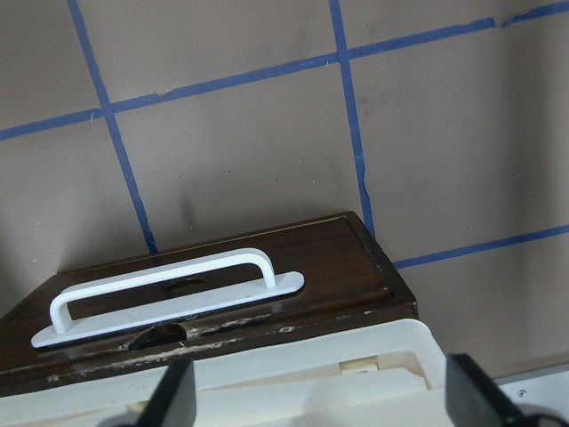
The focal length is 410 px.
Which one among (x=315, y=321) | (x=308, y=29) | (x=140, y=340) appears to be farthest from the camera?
(x=308, y=29)

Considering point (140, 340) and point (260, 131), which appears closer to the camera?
point (140, 340)

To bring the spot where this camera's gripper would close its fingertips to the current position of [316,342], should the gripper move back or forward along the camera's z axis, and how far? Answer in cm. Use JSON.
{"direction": "forward", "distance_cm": 9.0}

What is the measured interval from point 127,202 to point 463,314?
409 mm

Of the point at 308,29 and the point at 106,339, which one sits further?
the point at 308,29

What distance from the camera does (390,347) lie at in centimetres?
23.3

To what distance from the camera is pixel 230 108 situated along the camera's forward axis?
0.41 m

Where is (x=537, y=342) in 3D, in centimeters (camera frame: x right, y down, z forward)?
(31.3, 15.7, 51.1)

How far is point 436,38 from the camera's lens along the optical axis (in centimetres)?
40.2

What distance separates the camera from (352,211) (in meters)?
0.45

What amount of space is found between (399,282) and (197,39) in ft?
0.96

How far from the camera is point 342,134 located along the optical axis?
42.7cm

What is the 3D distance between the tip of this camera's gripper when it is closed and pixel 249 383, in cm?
8.3

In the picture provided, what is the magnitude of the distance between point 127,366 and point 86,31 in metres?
0.31

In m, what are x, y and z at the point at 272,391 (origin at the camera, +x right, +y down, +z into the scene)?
(-0.007, 0.094, 0.219)

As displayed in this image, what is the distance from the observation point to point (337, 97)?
415 mm

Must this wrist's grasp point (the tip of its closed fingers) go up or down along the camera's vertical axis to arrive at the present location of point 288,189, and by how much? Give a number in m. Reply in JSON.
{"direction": "up", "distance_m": 0.086}

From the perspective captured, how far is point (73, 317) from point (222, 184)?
189 mm

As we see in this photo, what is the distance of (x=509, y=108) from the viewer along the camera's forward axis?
425mm

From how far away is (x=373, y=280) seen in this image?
0.946 feet

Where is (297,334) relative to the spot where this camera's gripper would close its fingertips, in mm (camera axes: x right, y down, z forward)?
(-5, 16, 96)

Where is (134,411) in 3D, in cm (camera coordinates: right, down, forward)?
(-8.3, 10.8, 22.7)

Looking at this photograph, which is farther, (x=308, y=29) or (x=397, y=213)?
(x=397, y=213)

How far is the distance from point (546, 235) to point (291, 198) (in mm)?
295

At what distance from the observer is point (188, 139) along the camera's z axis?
1.388 ft

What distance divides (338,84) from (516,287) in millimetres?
318

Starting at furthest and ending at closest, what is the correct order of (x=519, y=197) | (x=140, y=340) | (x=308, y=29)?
(x=519, y=197) → (x=308, y=29) → (x=140, y=340)
